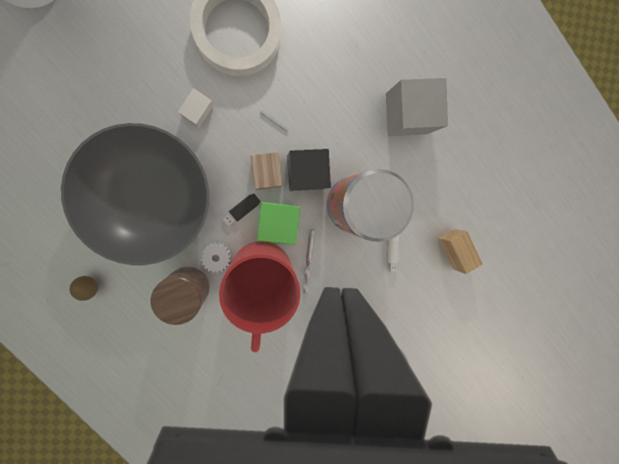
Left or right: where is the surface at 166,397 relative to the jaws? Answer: left
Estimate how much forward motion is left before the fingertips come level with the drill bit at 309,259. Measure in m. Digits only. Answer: 0.295
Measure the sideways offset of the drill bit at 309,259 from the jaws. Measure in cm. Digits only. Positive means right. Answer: -2.4
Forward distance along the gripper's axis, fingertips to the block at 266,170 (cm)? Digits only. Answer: 28.6
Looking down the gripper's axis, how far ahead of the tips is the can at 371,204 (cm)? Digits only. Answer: 22.8
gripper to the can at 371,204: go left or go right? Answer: right
